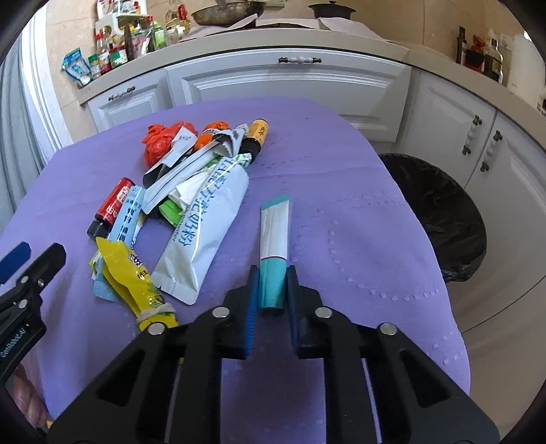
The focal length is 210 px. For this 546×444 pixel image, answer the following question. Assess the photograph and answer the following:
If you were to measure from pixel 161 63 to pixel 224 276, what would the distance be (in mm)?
669

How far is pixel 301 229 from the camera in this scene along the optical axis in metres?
0.15

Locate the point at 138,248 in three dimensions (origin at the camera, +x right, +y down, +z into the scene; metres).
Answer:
(-0.106, 0.022, 0.140)

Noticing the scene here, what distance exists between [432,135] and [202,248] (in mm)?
711

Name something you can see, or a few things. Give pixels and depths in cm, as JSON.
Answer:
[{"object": "yellow wrapper", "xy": [133, 273], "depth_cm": 10.4}, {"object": "tube", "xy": [275, 236], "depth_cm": 12.9}, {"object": "amber bottle", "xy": [256, 137], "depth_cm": 21.2}, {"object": "black-lined bin", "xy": [444, 212], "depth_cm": 32.4}, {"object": "purple desk", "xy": [358, 219], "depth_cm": 15.0}, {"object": "red bottle", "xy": [111, 208], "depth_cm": 15.4}]

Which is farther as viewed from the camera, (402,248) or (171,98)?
(171,98)

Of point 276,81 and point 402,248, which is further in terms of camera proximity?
point 276,81

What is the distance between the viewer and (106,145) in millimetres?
302

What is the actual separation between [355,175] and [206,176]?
0.436 feet

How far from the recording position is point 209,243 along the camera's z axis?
13.0 cm

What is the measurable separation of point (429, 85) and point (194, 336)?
0.78 meters

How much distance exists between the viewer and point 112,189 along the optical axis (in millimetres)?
201

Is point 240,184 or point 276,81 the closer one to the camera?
point 240,184

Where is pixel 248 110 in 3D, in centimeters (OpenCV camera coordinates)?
(-4.2, -18.5, 31.7)

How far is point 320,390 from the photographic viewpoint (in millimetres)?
78

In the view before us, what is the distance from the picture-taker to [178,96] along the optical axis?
0.50m

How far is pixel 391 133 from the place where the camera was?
2.094 ft

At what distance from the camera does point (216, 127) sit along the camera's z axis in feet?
0.65
